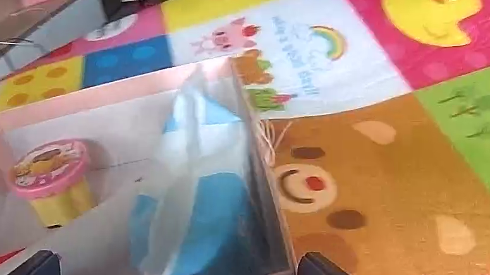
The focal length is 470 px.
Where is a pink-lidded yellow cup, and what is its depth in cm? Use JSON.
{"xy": [55, 183], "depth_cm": 24.0}
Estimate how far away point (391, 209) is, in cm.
26.5
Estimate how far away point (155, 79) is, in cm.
30.6
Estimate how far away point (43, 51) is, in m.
1.941
